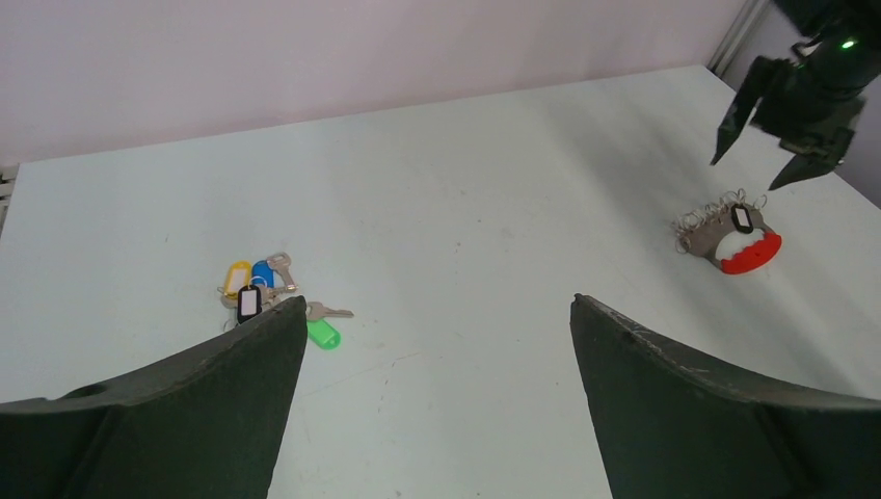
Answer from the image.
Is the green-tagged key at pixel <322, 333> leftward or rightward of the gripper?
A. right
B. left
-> B
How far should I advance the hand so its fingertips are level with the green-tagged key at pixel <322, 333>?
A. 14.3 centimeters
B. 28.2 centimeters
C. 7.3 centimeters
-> A
